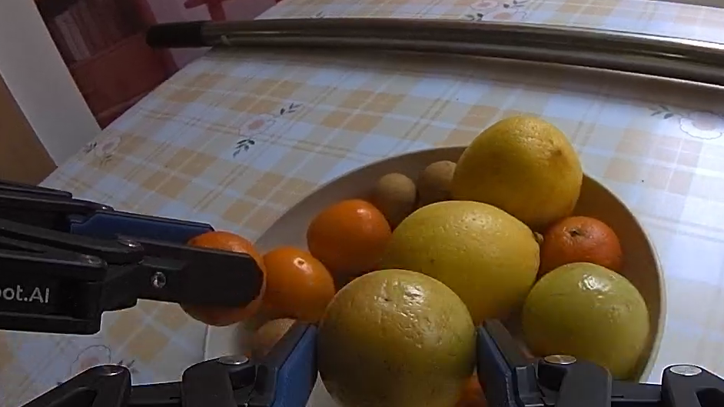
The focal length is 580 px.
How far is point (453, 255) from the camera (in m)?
0.21
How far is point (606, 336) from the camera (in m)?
0.18
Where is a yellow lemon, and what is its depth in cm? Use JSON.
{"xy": [519, 166], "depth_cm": 23.7}
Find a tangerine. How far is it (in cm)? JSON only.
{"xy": [348, 236], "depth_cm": 27.0}
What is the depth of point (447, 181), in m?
0.29
